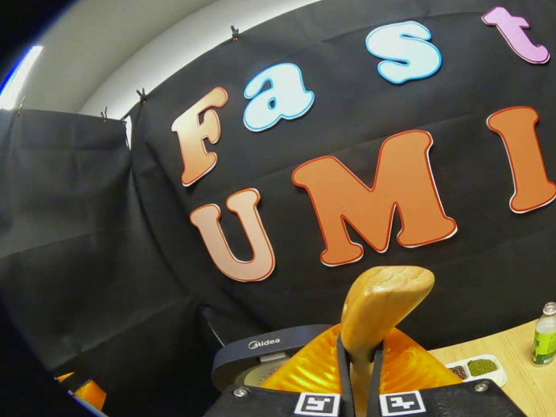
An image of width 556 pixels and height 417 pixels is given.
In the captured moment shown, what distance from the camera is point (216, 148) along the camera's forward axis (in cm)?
83.1

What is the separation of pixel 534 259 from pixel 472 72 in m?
0.59

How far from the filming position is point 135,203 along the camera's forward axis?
3.347 ft

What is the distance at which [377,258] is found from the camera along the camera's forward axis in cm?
60.7

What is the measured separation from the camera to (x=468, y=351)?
448 mm

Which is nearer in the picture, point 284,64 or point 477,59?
point 477,59

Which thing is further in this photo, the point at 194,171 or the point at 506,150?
the point at 194,171

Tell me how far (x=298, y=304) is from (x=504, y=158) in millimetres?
751

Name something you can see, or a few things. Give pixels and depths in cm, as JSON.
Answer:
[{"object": "cooker lid", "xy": [265, 354], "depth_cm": 23.1}, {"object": "bottle", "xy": [547, 334], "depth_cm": 22.6}]

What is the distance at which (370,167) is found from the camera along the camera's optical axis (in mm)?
588

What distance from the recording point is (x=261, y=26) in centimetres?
75.3

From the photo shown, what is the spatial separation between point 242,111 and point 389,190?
0.53 m

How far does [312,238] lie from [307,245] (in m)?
0.03

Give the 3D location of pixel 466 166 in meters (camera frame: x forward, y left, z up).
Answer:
(0.478, -0.432, 0.117)

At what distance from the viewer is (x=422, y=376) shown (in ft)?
0.23

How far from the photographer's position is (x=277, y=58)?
714mm

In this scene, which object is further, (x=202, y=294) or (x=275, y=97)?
(x=202, y=294)

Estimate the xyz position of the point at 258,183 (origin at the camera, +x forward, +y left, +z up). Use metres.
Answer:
(0.749, 0.058, 0.080)
